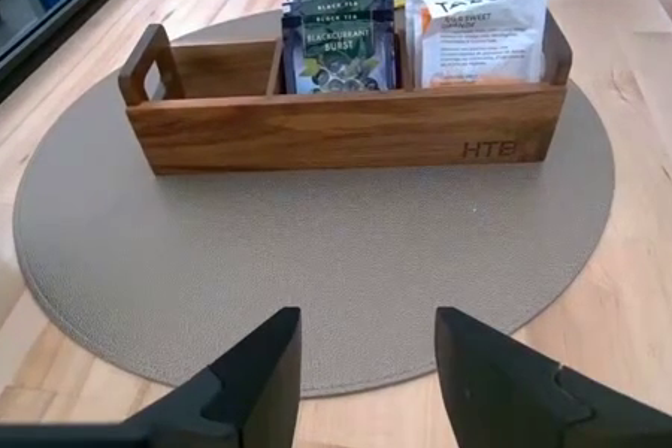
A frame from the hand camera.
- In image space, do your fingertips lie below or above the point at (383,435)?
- Above.
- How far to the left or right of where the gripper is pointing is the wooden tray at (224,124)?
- Left: 6.8 centimeters.
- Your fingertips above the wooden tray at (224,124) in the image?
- No.
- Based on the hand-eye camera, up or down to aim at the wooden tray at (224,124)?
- Up.
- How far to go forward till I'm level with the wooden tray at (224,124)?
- 18.4 centimeters.
